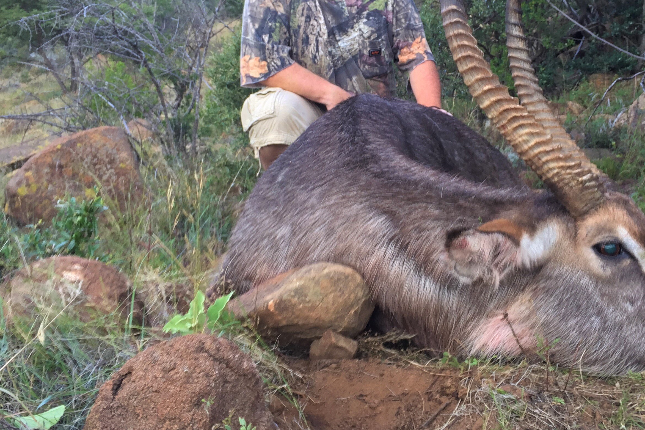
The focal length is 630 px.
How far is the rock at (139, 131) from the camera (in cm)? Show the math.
Edge pixels: (136, 118), (144, 140)
Real size ≈ 22.6 cm
Size in the image = sqrt((144 - 136)^2 + (140 - 118)^2) = 23 px
Depth = focal length * real size / size in the image = 630 * 22.6 / 23 = 619.0 cm
